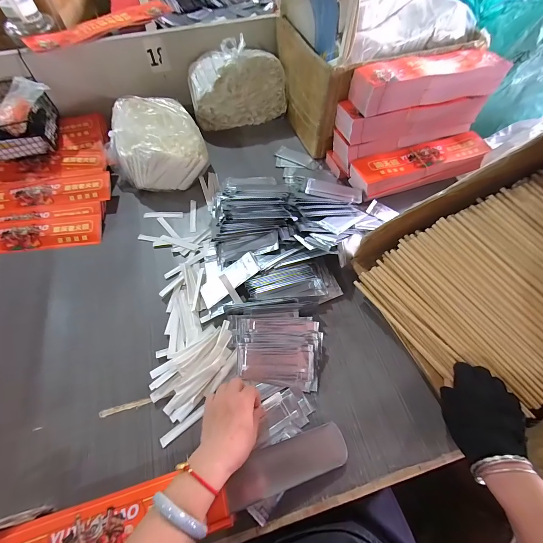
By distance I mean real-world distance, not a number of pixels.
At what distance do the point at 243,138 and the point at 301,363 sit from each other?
2.074 feet

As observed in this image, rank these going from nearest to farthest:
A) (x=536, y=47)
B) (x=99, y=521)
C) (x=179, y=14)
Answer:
(x=99, y=521) → (x=536, y=47) → (x=179, y=14)

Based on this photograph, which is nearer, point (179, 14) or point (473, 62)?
point (473, 62)

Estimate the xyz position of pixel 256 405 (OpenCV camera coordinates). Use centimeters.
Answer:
(-2.4, 20.7, 41.8)

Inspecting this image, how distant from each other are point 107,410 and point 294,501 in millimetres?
315

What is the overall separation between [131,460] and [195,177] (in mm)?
561

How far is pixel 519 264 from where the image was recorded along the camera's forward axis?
41.8 cm

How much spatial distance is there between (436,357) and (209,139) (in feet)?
2.445

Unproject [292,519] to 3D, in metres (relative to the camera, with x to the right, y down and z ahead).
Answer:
(0.028, 0.339, 0.370)

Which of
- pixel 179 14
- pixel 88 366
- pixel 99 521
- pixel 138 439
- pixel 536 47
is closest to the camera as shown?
pixel 99 521

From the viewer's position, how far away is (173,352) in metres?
0.465

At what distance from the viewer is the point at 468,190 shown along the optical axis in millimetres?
447

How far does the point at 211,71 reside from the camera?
67.0 centimetres

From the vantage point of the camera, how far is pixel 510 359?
15.79 inches

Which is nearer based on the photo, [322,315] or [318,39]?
[322,315]

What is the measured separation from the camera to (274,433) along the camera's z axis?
1.354 ft

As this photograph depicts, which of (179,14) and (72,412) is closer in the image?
(72,412)

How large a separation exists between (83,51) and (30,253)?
0.475 m

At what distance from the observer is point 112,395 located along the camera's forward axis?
44.5cm

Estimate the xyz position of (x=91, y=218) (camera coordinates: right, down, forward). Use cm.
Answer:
(-40.1, -11.9, 60.5)

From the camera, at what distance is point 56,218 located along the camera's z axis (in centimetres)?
60.1

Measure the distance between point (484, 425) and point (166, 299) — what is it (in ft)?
1.721

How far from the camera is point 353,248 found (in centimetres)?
52.4
